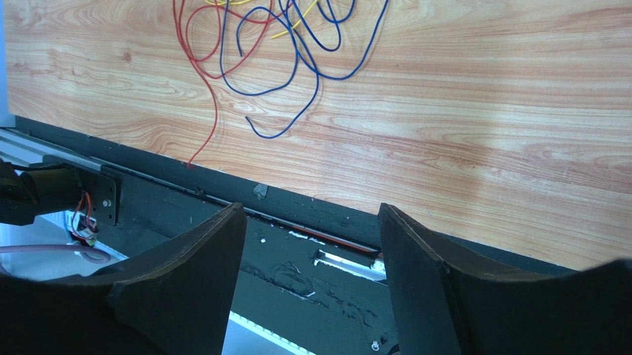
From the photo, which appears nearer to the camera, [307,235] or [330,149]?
[330,149]

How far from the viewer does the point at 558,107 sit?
20.9 centimetres

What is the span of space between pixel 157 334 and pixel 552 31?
26.9 centimetres

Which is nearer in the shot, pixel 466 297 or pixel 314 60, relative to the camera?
pixel 466 297

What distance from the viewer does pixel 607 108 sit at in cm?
19.8

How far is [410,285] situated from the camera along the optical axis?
10.0cm

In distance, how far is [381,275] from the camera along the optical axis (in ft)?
0.918

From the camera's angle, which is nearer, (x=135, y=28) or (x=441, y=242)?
(x=441, y=242)

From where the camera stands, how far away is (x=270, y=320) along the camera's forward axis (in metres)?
0.337

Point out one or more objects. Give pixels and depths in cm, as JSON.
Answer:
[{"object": "black rail", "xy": [185, 185], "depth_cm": 40.8}]

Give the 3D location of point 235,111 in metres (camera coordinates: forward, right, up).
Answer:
(0.335, -0.081, 0.069)

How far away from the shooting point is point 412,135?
0.255 metres

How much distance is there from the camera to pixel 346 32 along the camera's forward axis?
10.65 inches

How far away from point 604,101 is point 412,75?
0.121 m

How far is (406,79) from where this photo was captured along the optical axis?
0.252 meters

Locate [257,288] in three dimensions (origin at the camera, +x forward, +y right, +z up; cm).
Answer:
(34.2, -5.9, -12.1)

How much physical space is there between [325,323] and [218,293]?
22.5 centimetres

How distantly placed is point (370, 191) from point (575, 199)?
0.466ft
